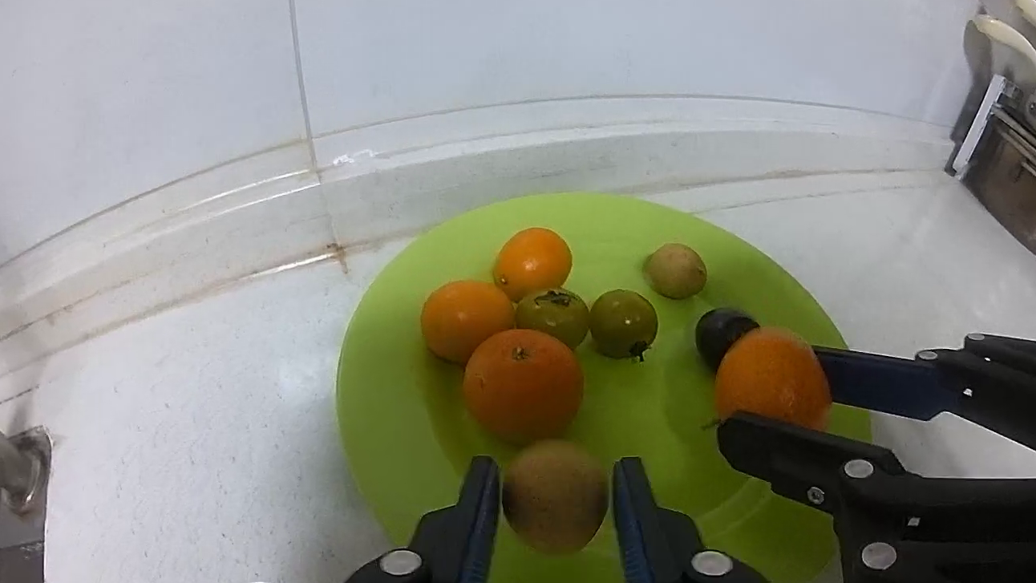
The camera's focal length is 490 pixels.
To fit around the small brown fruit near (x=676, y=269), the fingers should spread 28 mm.
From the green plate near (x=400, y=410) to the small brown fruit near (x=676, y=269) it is 134 mm.
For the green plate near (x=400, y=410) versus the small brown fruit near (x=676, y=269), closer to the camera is the green plate.
